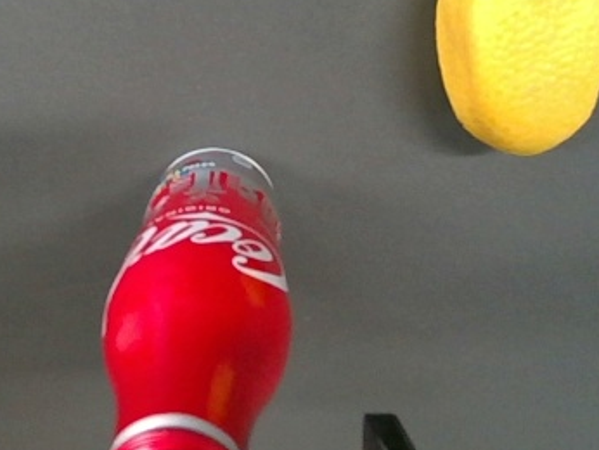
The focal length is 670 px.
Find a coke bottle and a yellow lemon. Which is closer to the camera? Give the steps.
Coke bottle: at (189, 371), depth ~ 13.6 cm
Yellow lemon: at (520, 30), depth ~ 21.5 cm
Depths: 13.6 < 21.5
Answer: coke bottle
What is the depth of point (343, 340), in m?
0.296
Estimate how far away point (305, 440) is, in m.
0.311
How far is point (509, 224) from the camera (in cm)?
27.9
